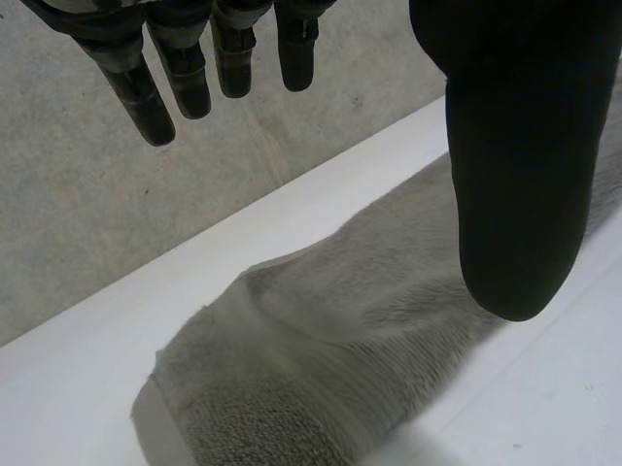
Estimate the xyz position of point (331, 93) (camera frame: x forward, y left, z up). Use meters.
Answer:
(0.712, -0.037, 0.267)

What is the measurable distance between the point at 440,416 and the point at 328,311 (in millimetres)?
122

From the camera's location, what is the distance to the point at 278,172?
0.694m

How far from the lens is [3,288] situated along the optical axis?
0.538 metres

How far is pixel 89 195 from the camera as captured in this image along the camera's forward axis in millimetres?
565

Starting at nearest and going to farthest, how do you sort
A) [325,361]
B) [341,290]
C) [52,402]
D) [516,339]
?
[516,339]
[325,361]
[341,290]
[52,402]

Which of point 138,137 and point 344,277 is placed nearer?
point 344,277

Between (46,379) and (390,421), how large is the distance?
386mm

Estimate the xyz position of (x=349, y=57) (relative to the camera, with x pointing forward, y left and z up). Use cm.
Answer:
(71.5, -7.0, 33.6)

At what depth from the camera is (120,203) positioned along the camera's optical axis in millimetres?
586

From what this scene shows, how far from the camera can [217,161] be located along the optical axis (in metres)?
0.641

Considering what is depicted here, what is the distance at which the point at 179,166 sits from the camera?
2.016 feet

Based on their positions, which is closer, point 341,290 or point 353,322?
point 353,322

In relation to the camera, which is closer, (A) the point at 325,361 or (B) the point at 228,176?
(A) the point at 325,361

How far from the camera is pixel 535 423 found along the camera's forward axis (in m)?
0.159

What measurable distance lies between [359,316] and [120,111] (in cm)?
49.7

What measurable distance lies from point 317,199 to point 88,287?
379mm

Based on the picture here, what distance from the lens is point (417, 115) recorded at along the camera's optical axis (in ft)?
2.500

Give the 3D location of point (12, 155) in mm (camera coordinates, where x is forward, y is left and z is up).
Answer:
(515, 408, 110)

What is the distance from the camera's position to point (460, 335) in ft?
0.711

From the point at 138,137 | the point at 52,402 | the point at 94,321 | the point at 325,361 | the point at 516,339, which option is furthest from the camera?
the point at 138,137

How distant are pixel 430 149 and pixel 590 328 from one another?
1.269 feet

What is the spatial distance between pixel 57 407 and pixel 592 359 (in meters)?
0.401
